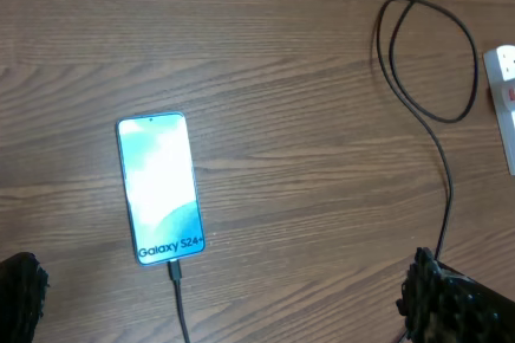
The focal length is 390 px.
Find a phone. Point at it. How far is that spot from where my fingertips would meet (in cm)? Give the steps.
Where the fingertips would meet: at (226, 275), depth ≈ 9.5 cm
Phone: at (154, 140), depth ≈ 42.4 cm
Forward = object depth − fingertip depth = 42.4 − 9.5 = 32.9 cm
Right of the fingertips ≈ -8.3 cm
Down from the fingertips ≈ -3.3 cm
Distance = √(forward² + right² + down²) = √(32.9² + (-8.3)² + (-3.3)²) = 34.1 cm
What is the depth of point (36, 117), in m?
0.395
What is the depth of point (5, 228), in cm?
37.4
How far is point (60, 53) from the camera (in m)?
0.412
